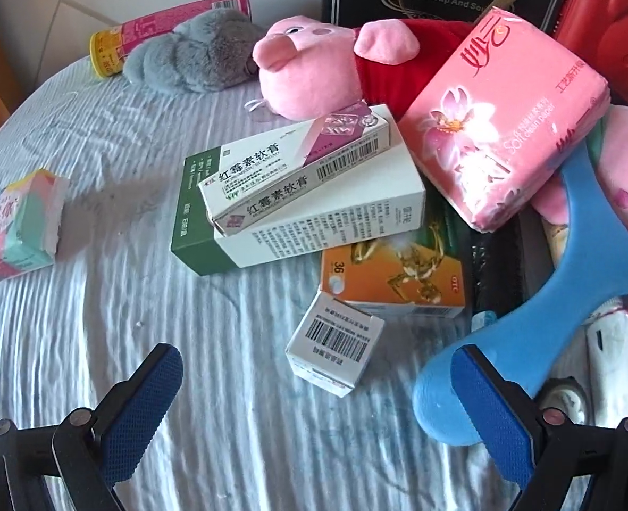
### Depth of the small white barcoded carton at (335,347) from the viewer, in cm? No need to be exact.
12 cm

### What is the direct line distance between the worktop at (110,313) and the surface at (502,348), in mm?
232 mm

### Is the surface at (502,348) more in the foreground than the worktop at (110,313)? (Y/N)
Y

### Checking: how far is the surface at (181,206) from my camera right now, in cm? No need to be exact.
18 cm

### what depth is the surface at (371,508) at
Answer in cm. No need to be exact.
14 cm

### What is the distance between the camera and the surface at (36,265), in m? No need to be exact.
0.19 m

